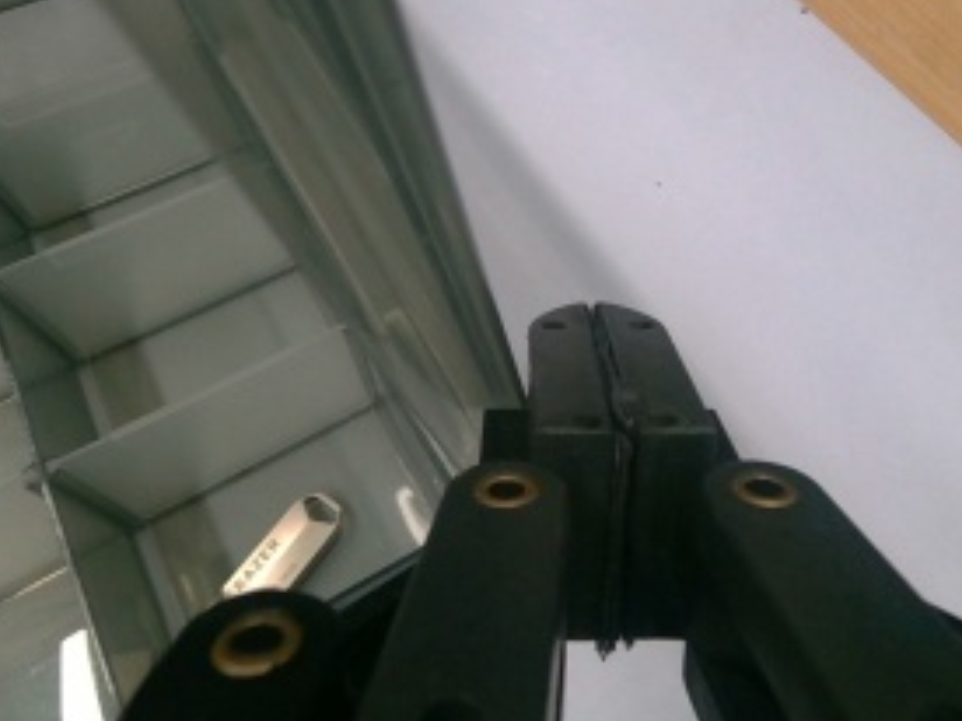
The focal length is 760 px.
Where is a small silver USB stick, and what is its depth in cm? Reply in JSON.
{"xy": [281, 540], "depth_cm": 16.8}
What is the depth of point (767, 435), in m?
0.193
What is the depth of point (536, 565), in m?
0.062
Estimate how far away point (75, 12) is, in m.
0.217
